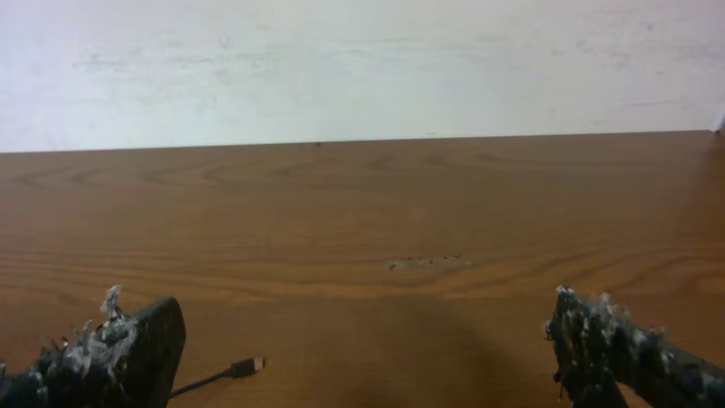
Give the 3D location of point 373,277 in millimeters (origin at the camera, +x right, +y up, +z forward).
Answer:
(13, -69, 339)

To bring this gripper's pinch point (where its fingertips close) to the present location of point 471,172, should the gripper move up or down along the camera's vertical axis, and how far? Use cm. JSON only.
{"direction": "up", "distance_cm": 7.5}

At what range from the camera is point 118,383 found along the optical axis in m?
0.072

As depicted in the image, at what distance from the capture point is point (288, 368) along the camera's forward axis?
264 mm

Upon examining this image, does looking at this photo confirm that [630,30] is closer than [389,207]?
No

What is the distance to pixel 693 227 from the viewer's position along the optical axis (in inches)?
14.87

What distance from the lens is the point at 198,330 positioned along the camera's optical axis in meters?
0.297

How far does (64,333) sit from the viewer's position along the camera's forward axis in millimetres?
300

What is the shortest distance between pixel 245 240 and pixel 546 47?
19.46 inches

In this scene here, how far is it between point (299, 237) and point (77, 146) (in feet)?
1.611

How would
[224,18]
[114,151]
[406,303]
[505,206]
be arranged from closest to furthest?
1. [406,303]
2. [505,206]
3. [224,18]
4. [114,151]

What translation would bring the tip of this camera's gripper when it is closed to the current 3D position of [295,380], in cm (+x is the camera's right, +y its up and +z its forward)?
(-4.5, -9.0, 16.2)

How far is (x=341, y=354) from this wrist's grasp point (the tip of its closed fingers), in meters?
0.195

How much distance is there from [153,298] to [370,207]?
23.9 centimetres

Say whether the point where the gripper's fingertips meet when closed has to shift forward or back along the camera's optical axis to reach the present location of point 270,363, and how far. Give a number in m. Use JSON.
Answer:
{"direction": "forward", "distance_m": 0.175}

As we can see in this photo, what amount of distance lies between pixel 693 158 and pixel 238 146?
67.0 centimetres

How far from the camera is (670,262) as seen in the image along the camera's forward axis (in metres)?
0.336

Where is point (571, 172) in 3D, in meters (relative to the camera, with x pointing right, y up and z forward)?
(0.282, 0.039, 0.485)

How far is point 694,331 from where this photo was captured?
0.274m

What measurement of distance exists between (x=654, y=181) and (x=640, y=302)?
0.772 ft

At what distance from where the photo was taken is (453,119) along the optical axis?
1.913 ft

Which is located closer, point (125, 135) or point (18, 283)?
point (18, 283)

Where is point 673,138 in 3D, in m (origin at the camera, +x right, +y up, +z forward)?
(0.483, 0.098, 0.559)

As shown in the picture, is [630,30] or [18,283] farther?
[630,30]

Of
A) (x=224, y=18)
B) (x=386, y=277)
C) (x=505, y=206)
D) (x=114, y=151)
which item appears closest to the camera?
(x=386, y=277)

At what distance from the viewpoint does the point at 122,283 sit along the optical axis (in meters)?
0.346

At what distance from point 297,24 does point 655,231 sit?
50.5 cm
